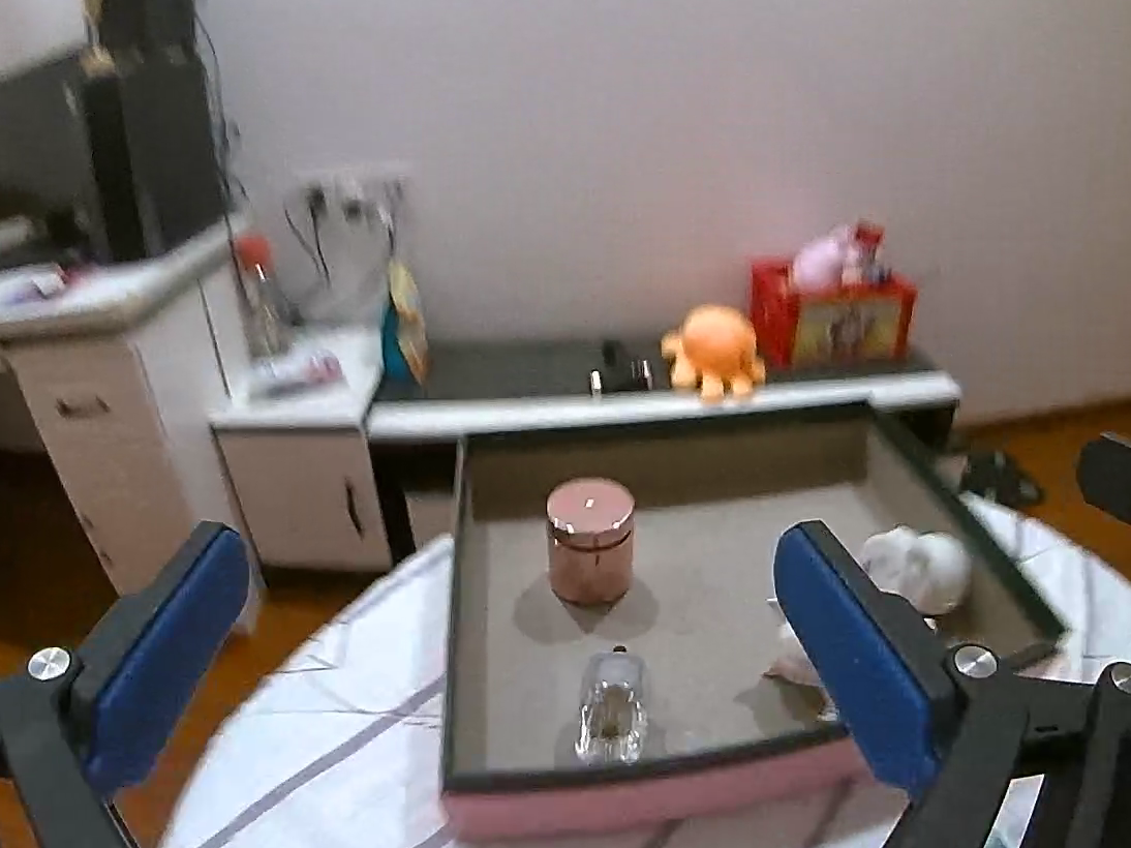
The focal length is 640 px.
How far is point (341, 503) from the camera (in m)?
1.117
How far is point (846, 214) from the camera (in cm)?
126.7
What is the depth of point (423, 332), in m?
1.261
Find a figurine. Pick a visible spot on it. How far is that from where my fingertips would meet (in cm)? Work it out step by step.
Where the fingertips would meet: pixel (504, 508), depth ≈ 13.1 cm
Figurine: pixel (713, 350), depth ≈ 108.3 cm
Forward = object depth − fingertip depth = 108.3 − 13.1 = 95.2 cm
Right of the fingertips ≈ 36.7 cm
Down from the fingertips ≈ -2.1 cm
Distance = √(forward² + right² + down²) = √(95.2² + 36.7² + (-2.1)²) = 102.1 cm
